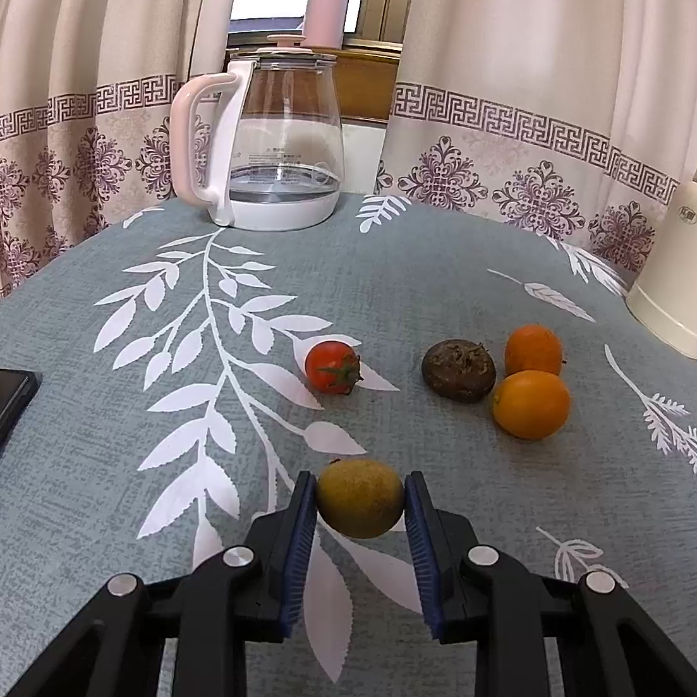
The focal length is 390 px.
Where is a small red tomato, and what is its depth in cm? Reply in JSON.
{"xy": [331, 362], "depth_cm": 18.8}
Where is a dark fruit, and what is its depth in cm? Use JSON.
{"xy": [457, 368], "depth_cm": 20.1}
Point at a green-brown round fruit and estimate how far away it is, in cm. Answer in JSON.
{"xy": [359, 496], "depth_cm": 10.9}
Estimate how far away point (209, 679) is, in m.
0.044
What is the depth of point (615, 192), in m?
0.473
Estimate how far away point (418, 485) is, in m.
0.111
